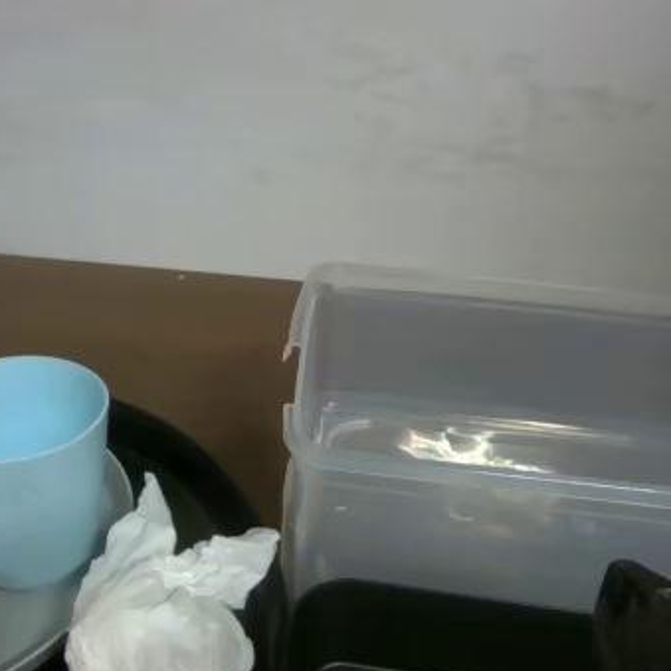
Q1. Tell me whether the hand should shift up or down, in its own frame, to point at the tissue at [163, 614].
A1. down

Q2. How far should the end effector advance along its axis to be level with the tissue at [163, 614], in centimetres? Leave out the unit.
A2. 9.8

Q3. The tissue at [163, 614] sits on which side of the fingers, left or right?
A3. left

